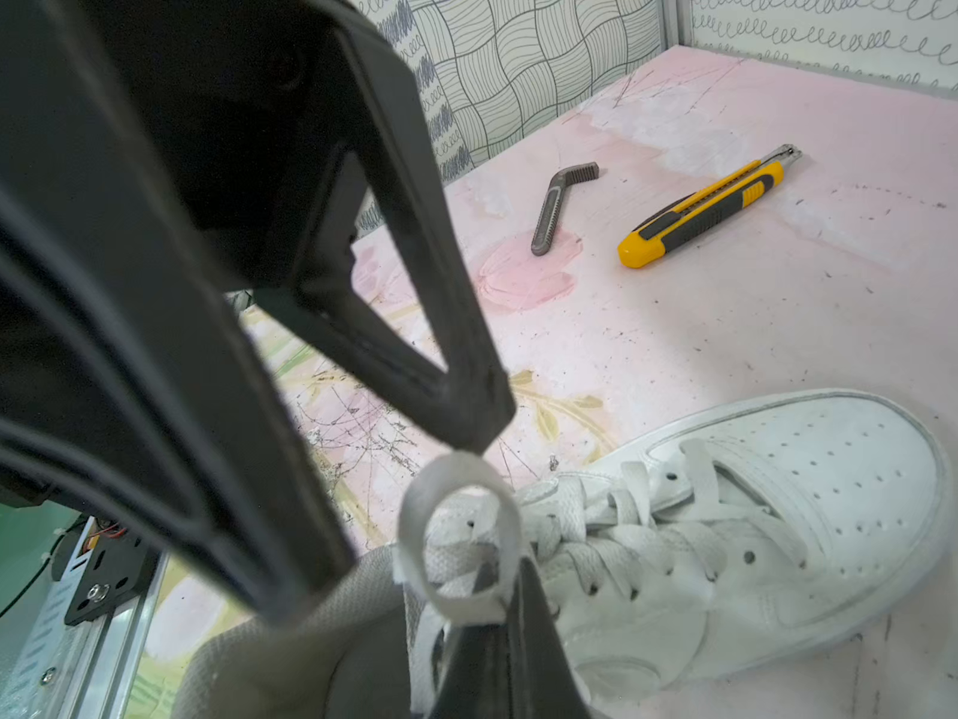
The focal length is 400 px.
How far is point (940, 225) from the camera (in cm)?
24.6
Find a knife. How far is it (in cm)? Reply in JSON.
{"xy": [703, 209], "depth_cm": 31.0}
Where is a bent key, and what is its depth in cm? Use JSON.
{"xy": [548, 216], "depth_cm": 39.9}
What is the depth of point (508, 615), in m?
0.074
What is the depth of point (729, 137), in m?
0.380
